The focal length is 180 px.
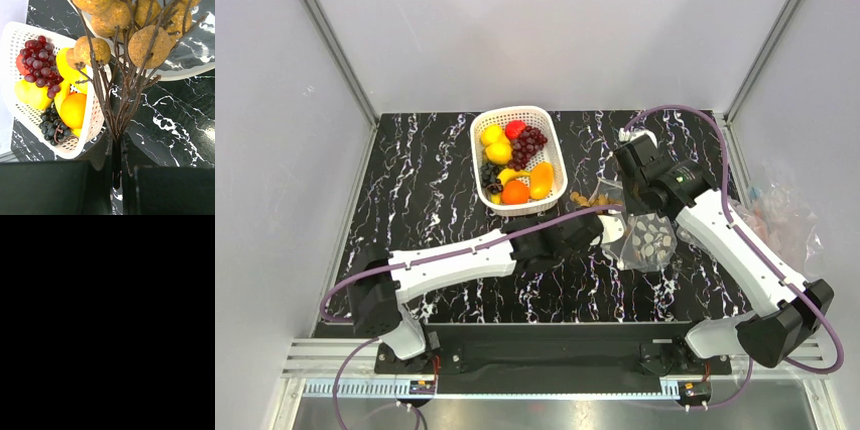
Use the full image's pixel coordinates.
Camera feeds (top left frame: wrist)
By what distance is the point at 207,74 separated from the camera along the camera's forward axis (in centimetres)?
24.8

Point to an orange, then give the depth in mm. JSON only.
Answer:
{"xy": [73, 109], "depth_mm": 353}

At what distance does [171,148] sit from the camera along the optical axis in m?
0.303

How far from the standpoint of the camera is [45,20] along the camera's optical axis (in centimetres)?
49.0

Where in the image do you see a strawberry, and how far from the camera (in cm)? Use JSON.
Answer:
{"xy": [20, 67], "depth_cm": 47.9}

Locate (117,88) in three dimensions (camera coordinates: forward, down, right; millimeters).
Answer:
(362, -38, 20)

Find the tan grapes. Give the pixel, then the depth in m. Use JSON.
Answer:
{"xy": [146, 42], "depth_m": 0.101}

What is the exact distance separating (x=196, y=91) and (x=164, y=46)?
0.625ft

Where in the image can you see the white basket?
[92, 129]

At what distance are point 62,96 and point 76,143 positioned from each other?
0.119 m

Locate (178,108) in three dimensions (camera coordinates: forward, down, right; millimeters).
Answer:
(284, 2, 119)

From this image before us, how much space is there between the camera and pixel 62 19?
44.3cm

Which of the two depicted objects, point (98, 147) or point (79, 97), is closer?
point (98, 147)

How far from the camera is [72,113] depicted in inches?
13.93

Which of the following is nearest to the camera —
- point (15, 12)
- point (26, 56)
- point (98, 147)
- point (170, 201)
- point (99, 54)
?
point (170, 201)

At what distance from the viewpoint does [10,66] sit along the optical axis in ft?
1.677

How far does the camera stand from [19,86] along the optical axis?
19.33 inches

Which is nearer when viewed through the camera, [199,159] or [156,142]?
[199,159]

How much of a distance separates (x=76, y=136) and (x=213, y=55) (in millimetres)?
322

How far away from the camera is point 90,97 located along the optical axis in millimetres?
292

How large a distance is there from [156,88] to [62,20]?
30.1cm
